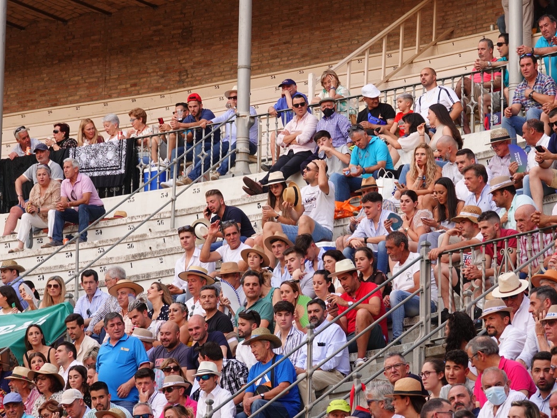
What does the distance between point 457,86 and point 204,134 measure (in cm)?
435

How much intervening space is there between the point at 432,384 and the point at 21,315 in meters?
9.33

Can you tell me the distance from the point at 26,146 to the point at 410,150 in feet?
33.3

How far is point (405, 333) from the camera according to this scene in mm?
19151

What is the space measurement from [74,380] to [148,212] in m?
10.1

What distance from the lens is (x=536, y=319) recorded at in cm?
1701

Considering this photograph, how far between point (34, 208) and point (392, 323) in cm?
1168

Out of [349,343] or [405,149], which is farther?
[405,149]

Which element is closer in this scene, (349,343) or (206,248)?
(349,343)

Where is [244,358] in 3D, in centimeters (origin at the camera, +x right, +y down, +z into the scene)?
(-29, 129, 2088)

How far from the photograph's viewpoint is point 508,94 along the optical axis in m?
28.6

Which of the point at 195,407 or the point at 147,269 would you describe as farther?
the point at 147,269

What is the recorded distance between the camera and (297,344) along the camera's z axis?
20437mm

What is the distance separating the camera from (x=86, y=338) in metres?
24.2

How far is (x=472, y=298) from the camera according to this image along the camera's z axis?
1970cm

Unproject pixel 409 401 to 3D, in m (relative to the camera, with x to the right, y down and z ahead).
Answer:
(0.91, 1.33, 16.78)

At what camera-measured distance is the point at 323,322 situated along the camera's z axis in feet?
67.9

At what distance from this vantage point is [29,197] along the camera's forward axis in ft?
109

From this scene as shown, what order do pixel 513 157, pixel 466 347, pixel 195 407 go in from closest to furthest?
1. pixel 466 347
2. pixel 195 407
3. pixel 513 157

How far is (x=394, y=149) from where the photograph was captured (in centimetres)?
2823

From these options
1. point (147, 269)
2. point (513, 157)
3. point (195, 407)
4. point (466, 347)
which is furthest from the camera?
point (147, 269)

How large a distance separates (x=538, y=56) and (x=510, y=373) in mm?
12373

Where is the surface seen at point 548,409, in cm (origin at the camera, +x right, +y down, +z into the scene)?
(173, 128, 1547)
